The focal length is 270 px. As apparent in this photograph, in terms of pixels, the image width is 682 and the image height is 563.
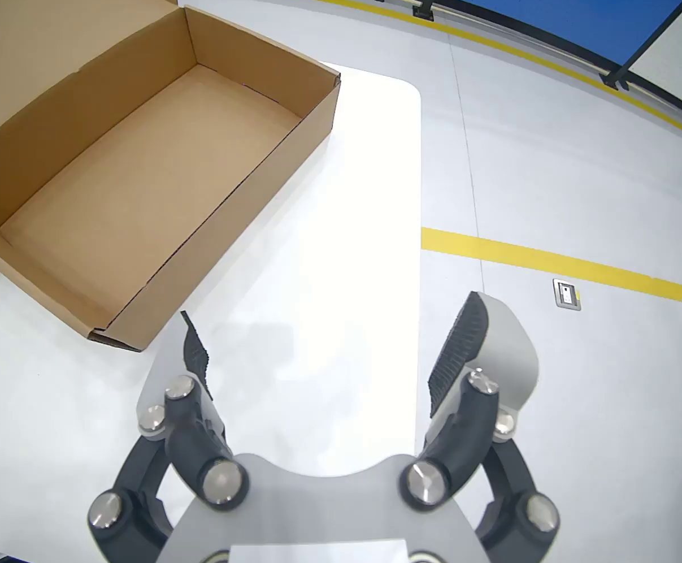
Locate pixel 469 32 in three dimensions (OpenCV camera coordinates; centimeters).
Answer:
(74.6, -144.5, 147.3)

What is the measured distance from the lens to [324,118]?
267 mm

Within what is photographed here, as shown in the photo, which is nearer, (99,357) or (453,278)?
(99,357)

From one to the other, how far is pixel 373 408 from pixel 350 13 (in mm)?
1905

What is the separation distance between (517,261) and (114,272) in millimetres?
1151

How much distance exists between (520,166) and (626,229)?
1.814 feet

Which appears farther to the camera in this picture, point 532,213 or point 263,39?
point 532,213

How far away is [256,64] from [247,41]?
0.89 inches

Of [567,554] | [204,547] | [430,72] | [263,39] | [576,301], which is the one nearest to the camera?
[204,547]

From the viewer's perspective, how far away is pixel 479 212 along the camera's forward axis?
101.8cm

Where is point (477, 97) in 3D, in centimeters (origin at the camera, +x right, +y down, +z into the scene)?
(65.7, -88.2, 126.0)

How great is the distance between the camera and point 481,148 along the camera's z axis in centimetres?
113.8

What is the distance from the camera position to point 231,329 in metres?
0.225

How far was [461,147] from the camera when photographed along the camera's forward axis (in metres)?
1.122

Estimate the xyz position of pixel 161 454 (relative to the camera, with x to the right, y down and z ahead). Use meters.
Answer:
(-0.053, 0.051, 0.076)

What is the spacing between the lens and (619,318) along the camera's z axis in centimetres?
97.9

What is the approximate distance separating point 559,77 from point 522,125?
2.157ft

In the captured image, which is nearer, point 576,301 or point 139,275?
point 139,275

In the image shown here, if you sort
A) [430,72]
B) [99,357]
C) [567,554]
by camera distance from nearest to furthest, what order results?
[99,357] < [567,554] < [430,72]

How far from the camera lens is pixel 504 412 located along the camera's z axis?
81 mm

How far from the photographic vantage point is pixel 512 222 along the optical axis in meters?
1.027

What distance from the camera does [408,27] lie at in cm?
138.2

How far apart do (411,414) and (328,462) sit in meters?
0.075
